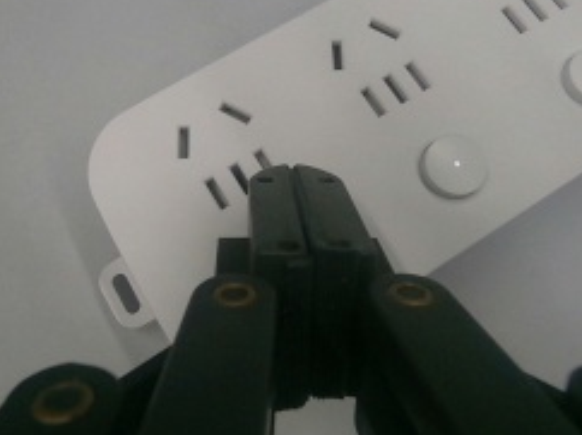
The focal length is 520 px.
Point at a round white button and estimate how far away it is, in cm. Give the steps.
Location: (453, 164)
Opposite edges: (422, 167), (487, 167)
Span in the image = 487 - 422 = 65 px
True span ≈ 1.4 cm
Depth = focal length × true span / span in the image = 520 × 1.4 / 65 = 11.2 cm
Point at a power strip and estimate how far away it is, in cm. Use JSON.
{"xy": [467, 78], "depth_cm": 12.3}
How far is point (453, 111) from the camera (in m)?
0.121
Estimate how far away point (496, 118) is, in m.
0.121
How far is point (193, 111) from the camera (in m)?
0.122
